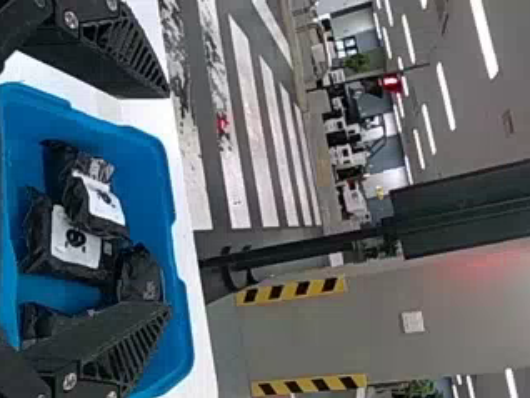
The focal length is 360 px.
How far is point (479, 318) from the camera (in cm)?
220.8
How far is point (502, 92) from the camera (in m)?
4.19
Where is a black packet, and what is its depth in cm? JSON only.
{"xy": [72, 255], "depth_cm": 37.0}
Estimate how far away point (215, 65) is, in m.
3.04
